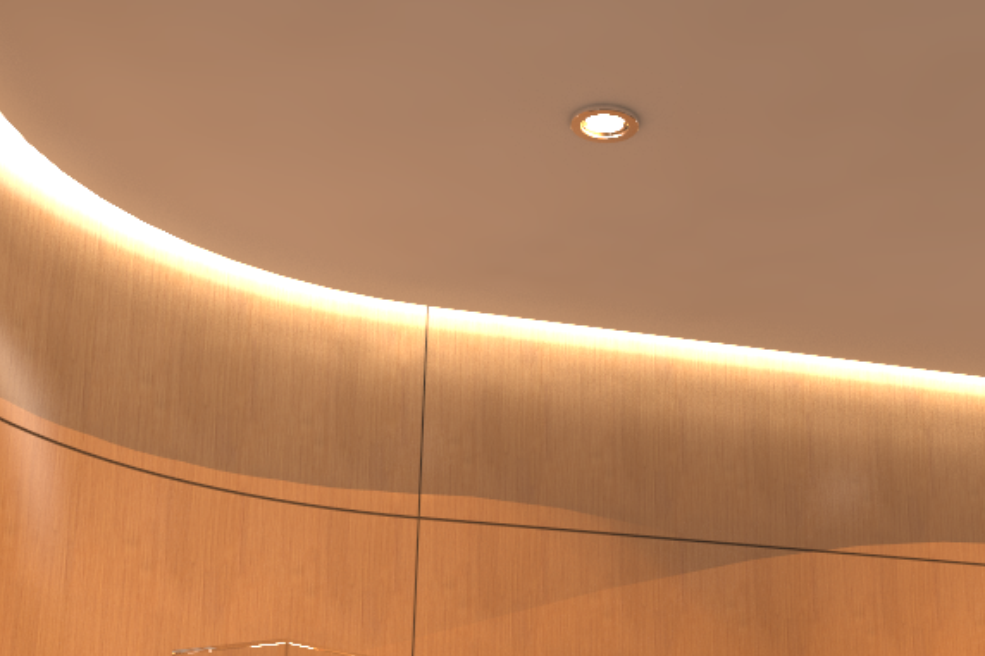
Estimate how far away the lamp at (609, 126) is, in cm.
394.4
